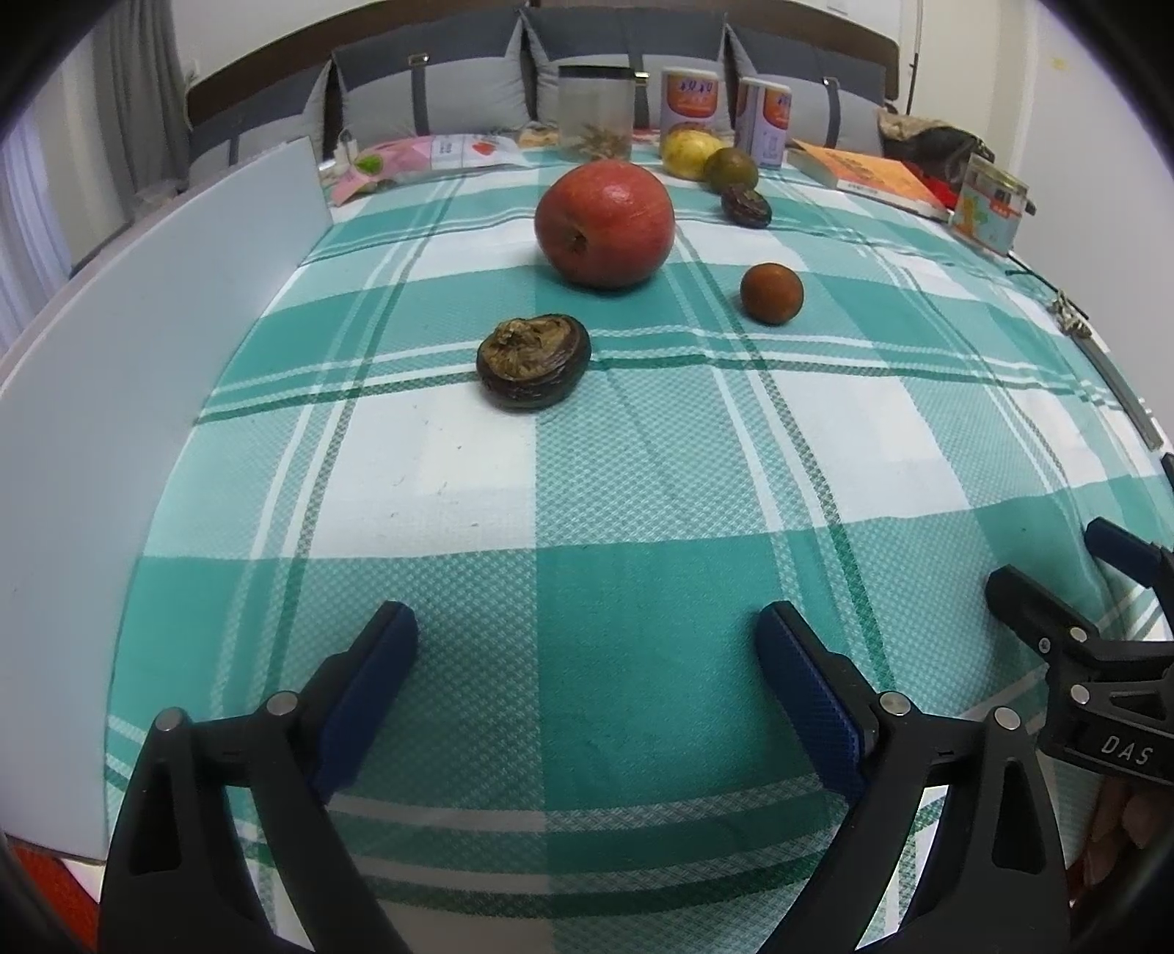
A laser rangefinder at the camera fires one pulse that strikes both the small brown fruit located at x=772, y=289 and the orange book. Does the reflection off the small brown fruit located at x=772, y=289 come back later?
No
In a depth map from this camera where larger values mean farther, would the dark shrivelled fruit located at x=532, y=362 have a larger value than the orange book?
No
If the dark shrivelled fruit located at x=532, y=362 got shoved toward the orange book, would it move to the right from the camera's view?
Yes
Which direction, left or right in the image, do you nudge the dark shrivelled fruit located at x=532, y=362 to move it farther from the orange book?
Left
